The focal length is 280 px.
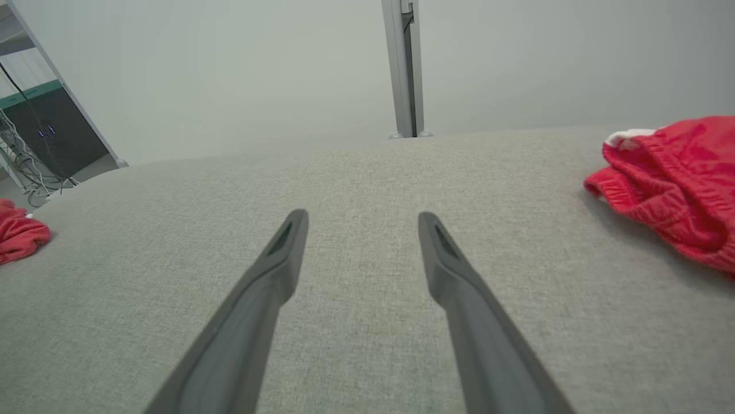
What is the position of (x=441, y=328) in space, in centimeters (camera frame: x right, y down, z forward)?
(4.2, 6.9, 15.5)

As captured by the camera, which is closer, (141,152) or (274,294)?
(274,294)

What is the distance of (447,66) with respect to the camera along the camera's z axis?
57.0 centimetres

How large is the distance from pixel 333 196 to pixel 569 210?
199 mm

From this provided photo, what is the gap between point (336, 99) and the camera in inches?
26.06

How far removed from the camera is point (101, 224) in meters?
0.323

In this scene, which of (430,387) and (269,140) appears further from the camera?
(269,140)

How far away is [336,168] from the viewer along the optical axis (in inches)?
12.93

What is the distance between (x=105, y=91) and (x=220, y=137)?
36.8 cm

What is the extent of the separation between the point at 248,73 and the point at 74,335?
0.629 meters

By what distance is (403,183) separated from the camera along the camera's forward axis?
10.86 inches

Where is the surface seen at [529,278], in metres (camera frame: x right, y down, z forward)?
(0.101, 0.045, 0.170)

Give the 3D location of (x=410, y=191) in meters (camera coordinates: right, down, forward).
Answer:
(0.042, -0.012, 0.263)

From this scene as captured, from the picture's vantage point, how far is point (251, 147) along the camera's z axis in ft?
2.625

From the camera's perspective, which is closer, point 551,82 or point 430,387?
point 430,387

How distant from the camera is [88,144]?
67.72 inches

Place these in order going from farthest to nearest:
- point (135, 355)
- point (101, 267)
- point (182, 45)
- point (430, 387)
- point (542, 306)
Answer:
point (182, 45)
point (101, 267)
point (135, 355)
point (542, 306)
point (430, 387)

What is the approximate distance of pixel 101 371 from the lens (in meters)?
0.171

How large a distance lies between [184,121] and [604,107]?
1034 millimetres

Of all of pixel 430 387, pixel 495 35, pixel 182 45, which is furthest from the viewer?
pixel 182 45

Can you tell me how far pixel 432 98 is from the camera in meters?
0.615

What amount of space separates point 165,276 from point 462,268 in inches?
9.66

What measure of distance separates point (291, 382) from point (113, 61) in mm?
981
